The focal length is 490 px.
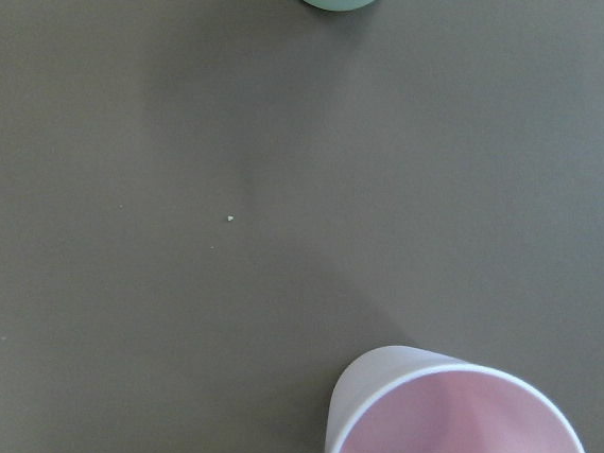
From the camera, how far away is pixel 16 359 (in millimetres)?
247

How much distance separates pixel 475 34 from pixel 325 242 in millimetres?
142

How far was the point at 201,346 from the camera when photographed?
25.3 cm

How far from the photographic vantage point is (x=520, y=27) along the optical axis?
0.895 ft

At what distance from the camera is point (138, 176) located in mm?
254

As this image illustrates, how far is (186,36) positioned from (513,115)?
0.181 metres

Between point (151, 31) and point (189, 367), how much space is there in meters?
0.175

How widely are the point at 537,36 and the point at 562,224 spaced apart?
0.105 metres

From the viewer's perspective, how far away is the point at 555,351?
26.5cm

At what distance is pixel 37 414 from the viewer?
0.246 m

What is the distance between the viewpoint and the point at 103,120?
0.254 meters

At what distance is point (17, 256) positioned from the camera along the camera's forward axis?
0.248 metres

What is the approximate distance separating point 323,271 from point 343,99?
92 millimetres

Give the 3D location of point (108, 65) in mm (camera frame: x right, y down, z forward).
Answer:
(-100, -83, 255)

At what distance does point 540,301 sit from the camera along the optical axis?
0.265 meters

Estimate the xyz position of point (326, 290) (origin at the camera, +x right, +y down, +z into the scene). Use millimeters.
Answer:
(13, 33, 258)

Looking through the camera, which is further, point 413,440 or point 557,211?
point 557,211

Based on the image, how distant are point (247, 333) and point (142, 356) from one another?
54 mm

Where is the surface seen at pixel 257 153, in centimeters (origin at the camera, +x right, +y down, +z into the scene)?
(-2.3, -3.8, 25.9)
